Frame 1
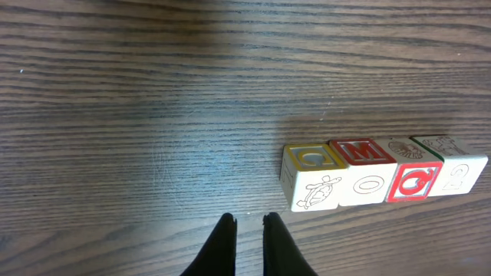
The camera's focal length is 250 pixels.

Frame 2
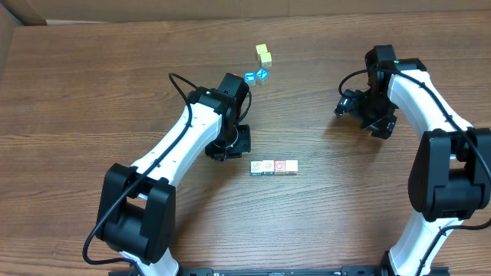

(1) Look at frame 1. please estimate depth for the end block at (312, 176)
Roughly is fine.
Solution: Roughly 5 in
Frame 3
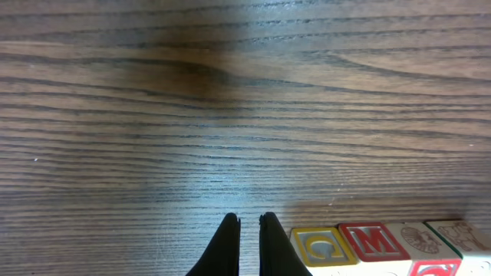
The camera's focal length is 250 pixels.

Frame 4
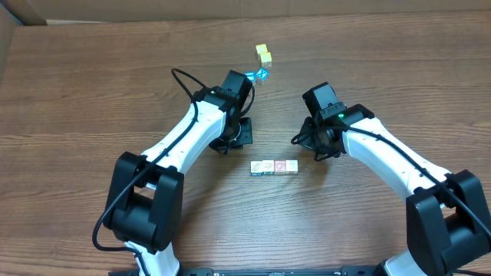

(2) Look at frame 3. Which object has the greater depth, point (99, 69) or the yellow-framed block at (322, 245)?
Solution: The yellow-framed block at (322, 245)
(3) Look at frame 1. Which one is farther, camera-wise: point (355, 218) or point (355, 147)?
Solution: Point (355, 218)
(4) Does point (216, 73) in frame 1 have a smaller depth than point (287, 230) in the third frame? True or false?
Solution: True
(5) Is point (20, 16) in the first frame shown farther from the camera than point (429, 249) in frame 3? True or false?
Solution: False
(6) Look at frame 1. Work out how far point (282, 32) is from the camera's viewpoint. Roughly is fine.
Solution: Roughly 5 in
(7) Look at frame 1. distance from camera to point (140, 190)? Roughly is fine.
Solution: Roughly 6 in
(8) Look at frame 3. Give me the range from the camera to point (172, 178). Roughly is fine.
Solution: Roughly 5 in
